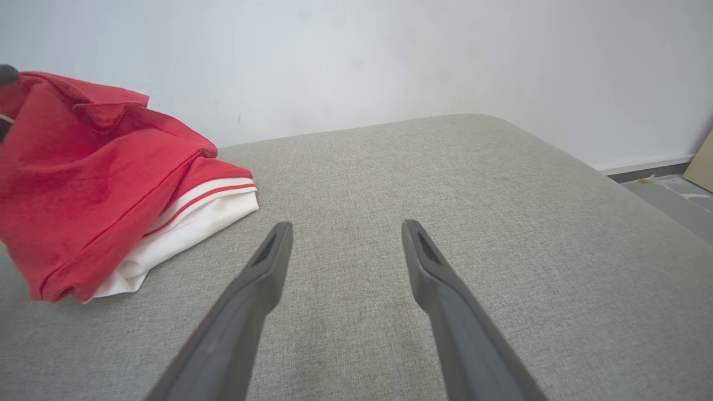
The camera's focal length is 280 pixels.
Camera distance of the garment at x=84, y=184? No need to be exact.
Answer: 192 mm
which one is more distant pixel x=324, y=142 or pixel x=63, y=179
Answer: Pixel x=324, y=142
I'd like to know the distance between pixel x=324, y=142 and the garment at x=84, y=184. No need to be exact.
Answer: 262 mm
How far does the camera sit from pixel x=92, y=386? No need to be exact.
Answer: 150 mm
What distance separates pixel x=196, y=248 from the camera? No need to be exact.
Answer: 224 mm
Tell me the distance between pixel x=92, y=386 and pixel x=240, y=206. No need to be exact.
Answer: 154 mm
